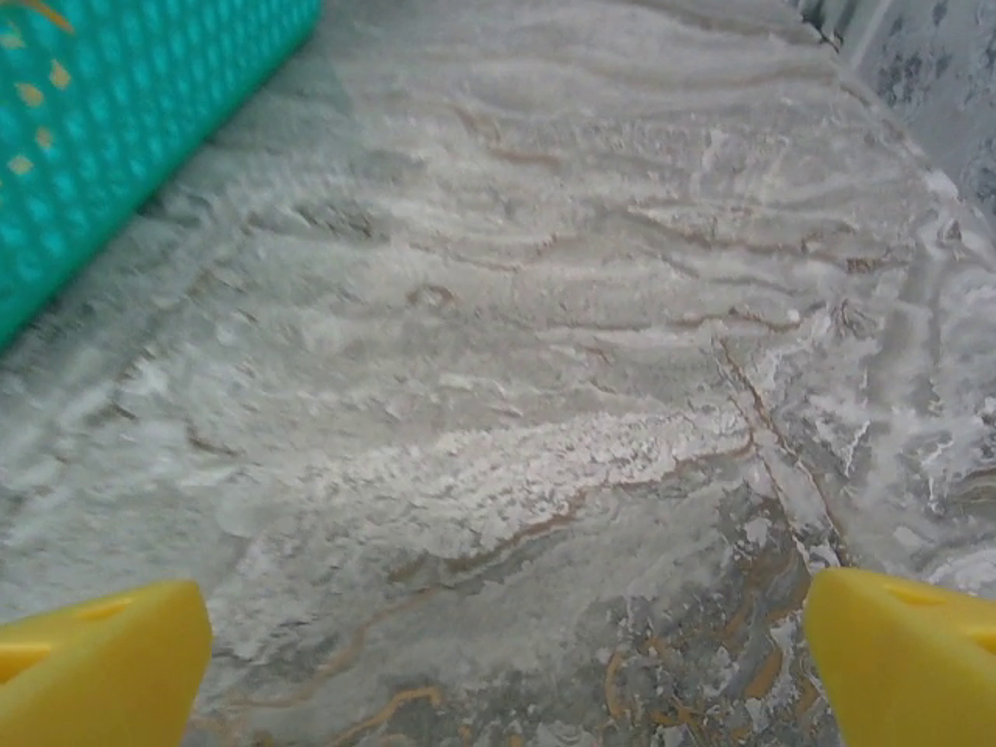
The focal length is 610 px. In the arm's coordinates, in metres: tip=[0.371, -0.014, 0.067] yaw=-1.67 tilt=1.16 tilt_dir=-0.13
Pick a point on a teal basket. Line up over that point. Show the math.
Teal basket: at (115, 86)
Spot straight below the gripper: (492, 687)
Offset right in the image ~ -0.113 m
Offset up in the image ~ 0.148 m
Image right, in the arm's axes = (cos(yaw), sin(yaw)) = (cos(-1.67), sin(-1.67)) = (-0.099, -0.995)
Image up, in the arm's axes = (-sin(yaw), cos(yaw)) = (0.995, -0.099)
Move = offset right * image right + offset up * image up = -0.113 * (-0.099, -0.995) + 0.148 * (0.995, -0.099) = (0.158, 0.098) m
Goal = tip + move = (0.371, -0.014) + (0.158, 0.098) = (0.529, 0.084) m
Distance to move = sqrt(0.158**2 + 0.098**2) = 0.186 m
Lined up already (within 0.02 m)? 0.186 >= 0.02, so no
